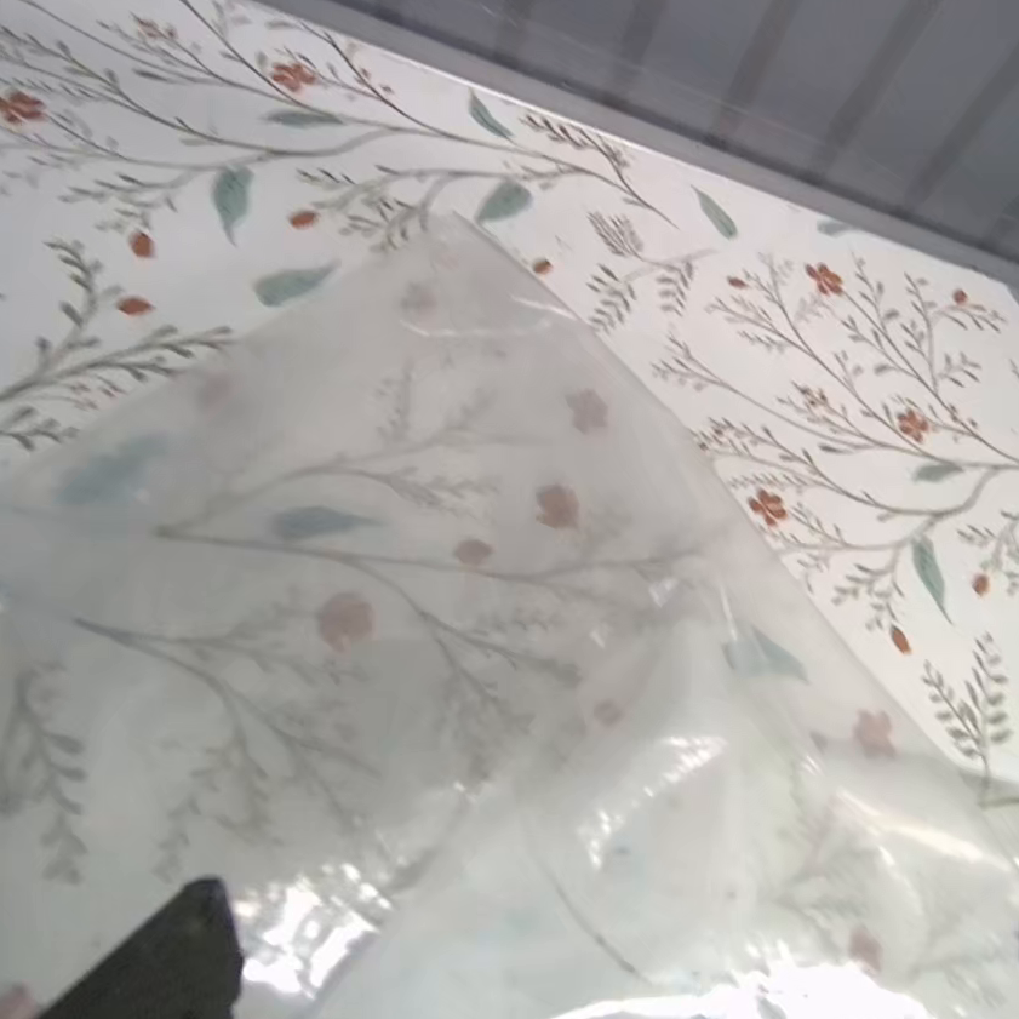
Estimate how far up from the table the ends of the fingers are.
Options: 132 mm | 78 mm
132 mm
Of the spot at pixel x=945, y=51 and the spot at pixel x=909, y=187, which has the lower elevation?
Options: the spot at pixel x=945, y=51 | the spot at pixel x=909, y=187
the spot at pixel x=909, y=187
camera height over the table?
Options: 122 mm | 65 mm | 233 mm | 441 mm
233 mm
